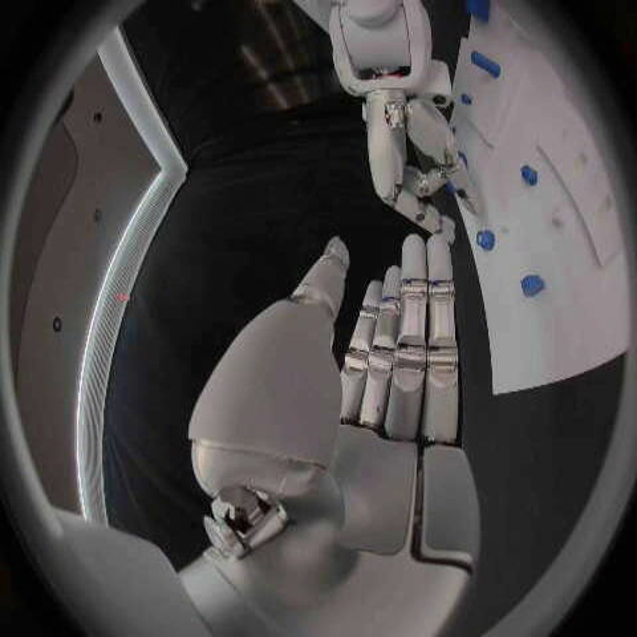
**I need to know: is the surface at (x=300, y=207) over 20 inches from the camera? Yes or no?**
yes

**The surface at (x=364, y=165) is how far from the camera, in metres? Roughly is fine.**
0.91 metres

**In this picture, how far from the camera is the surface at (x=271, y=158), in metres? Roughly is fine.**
1.01 metres

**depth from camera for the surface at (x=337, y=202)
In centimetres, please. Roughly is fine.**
83 centimetres

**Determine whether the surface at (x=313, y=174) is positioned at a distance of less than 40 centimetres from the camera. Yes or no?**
no

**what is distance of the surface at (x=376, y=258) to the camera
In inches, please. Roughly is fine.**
27 inches

